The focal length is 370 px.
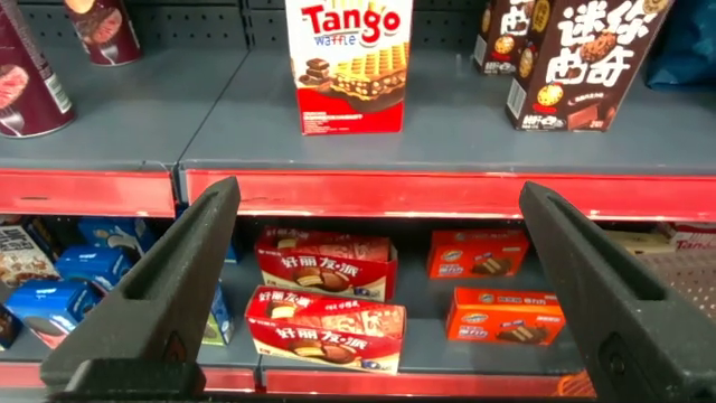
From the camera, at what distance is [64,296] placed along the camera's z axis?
1.716ft

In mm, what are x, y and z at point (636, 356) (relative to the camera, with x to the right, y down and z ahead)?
(54, 30, 69)

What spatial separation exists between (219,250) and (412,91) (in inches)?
13.60

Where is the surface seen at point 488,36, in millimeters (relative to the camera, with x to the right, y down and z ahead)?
(149, -184, 402)

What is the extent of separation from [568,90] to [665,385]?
0.307m

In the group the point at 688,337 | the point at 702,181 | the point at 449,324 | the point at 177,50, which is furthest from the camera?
the point at 449,324

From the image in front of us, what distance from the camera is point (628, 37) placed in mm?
283

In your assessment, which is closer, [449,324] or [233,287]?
[449,324]

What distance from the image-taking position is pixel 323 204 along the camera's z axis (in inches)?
12.12

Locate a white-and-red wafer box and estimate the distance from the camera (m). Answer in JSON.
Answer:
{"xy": [348, 65], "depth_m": 0.298}

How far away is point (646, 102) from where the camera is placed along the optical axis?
0.377m

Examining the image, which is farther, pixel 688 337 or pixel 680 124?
pixel 680 124

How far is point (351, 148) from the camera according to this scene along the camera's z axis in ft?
1.047

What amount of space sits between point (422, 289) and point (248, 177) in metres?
0.452

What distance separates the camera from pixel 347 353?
1.748 ft

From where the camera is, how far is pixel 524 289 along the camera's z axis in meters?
0.650

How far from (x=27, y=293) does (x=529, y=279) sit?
2.656ft

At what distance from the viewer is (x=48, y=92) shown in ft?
1.105
